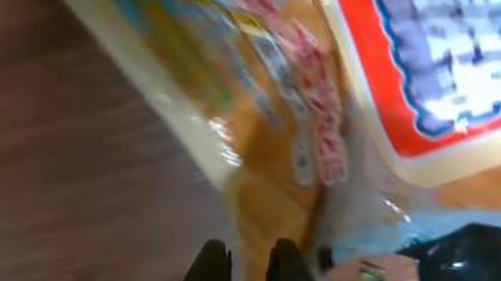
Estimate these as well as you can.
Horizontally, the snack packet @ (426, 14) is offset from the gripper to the right.
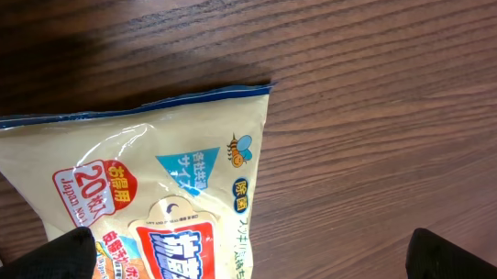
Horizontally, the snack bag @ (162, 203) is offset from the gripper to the left.
